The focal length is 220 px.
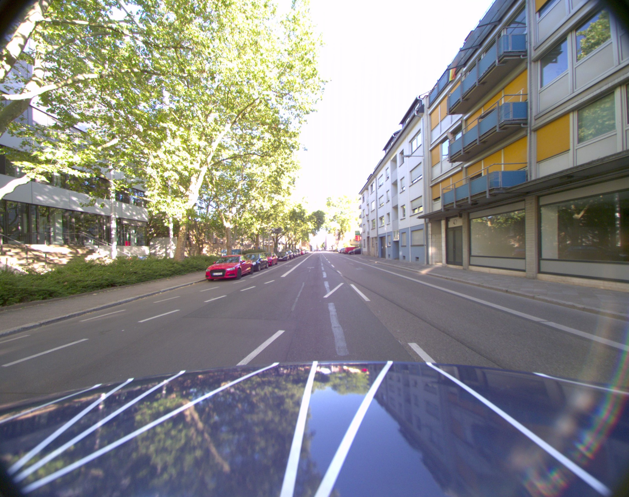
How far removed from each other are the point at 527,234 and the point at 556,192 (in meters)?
1.90

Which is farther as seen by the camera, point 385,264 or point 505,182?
point 385,264

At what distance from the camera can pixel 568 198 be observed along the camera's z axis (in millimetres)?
7727

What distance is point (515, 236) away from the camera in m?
12.8

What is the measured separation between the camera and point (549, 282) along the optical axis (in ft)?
27.6

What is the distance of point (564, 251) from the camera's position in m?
12.7

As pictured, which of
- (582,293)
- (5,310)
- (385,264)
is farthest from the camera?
(385,264)

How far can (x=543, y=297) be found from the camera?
6.68 meters

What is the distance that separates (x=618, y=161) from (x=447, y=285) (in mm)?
5984

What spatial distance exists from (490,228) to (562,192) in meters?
5.15

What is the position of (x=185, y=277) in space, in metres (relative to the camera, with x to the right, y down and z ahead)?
(-8.38, 1.68, 14.25)

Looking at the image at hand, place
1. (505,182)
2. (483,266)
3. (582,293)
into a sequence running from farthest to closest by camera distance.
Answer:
1. (483,266)
2. (505,182)
3. (582,293)

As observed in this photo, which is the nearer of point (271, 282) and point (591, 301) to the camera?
point (591, 301)

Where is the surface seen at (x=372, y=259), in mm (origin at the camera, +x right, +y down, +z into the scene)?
(7910, 1146, 30696)

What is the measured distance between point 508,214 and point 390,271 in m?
7.26

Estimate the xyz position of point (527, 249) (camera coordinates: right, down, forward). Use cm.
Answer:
(878, -8, 913)

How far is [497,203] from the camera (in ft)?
34.9

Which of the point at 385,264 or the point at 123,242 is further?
the point at 123,242

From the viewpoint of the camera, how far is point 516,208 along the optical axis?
978 cm

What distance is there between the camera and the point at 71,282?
324 inches

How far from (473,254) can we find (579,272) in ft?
17.6

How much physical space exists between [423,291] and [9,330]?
1187 centimetres

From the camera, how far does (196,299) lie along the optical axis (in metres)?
8.20
